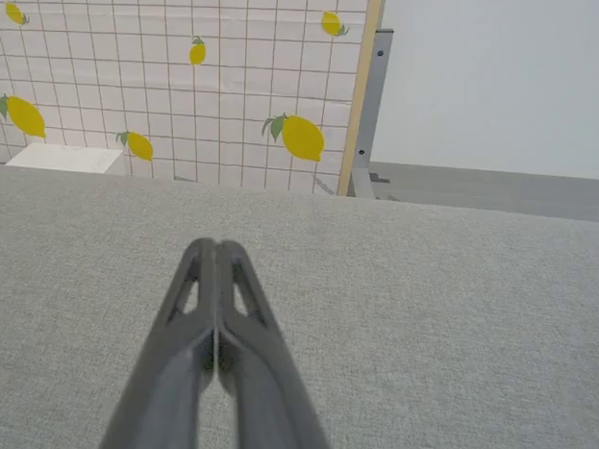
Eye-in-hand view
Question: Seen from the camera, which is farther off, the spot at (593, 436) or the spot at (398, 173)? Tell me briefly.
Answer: The spot at (398, 173) is the more distant one.

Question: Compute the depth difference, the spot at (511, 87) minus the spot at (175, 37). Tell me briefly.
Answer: 20.3 cm more distance.

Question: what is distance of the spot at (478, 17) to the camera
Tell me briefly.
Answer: 96.0 cm from the camera.

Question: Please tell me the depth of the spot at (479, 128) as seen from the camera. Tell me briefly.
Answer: Roughly 108.2 cm.

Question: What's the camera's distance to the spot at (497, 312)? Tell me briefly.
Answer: Depth: 33.0 cm.

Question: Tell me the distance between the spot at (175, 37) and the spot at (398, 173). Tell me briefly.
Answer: Somewhere around 58.9 cm.

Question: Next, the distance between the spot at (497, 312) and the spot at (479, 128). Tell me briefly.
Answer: The distance is about 83.2 cm.

